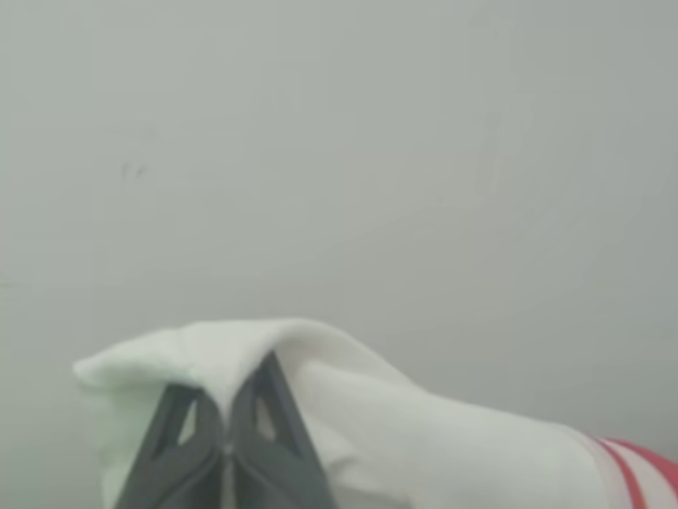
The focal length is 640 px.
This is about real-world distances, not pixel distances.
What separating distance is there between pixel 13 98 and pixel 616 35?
0.496m

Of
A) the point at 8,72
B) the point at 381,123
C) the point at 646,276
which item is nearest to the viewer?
the point at 8,72

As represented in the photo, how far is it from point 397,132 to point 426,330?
18.9cm

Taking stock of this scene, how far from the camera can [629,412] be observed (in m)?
0.725

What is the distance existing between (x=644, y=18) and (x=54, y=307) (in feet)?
1.833

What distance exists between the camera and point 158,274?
1.738 feet

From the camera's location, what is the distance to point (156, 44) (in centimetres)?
48.1

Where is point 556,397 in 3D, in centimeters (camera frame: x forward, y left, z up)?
(68.9, -22.6, -15.1)

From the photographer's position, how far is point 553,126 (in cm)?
59.3

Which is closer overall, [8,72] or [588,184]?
[8,72]

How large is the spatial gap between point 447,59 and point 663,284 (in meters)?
0.331

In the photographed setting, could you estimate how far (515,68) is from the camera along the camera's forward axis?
56.7cm

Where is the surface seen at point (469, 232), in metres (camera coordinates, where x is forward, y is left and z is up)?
(0.600, -0.116, 0.019)

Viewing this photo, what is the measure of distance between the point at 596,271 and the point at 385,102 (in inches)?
10.87

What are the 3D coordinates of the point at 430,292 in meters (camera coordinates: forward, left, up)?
(0.607, -0.083, -0.036)

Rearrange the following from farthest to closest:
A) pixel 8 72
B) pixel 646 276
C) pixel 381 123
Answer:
1. pixel 646 276
2. pixel 381 123
3. pixel 8 72

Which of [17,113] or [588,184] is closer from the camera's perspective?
[17,113]

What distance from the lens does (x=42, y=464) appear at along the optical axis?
0.554 metres

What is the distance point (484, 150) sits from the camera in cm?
58.1

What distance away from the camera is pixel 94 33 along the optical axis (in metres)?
0.466

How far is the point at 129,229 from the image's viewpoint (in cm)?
51.3

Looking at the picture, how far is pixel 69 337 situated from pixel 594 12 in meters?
0.521
